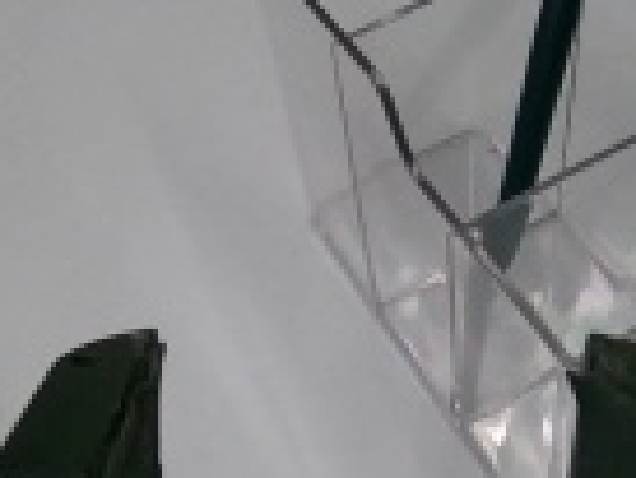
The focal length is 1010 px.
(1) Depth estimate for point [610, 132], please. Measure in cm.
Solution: Around 23.6 cm.
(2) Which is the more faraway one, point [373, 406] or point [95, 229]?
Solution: Point [95, 229].
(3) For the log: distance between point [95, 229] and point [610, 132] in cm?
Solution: Around 15.5 cm.
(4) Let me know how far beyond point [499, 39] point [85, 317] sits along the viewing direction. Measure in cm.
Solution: Around 6.0 cm.
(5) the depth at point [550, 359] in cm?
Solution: Around 16.7 cm.
